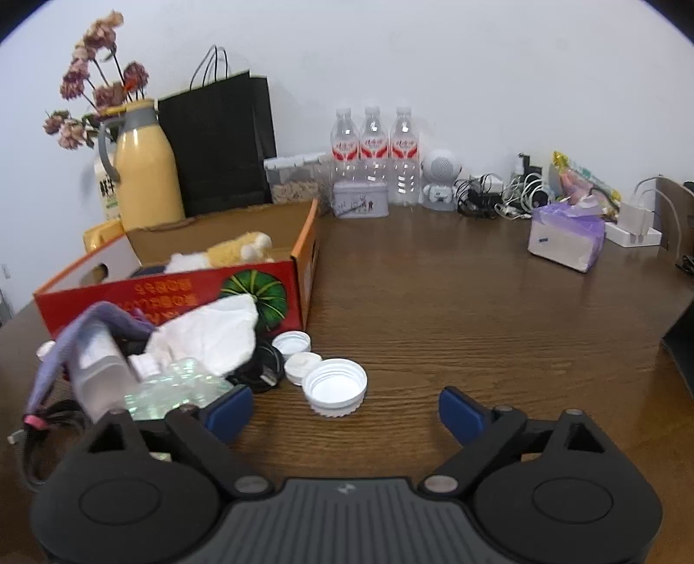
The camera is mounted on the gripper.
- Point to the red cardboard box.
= <174, 298>
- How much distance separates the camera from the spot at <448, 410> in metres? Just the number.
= 0.125
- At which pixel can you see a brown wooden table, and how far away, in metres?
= <455, 303>, 0.306 m
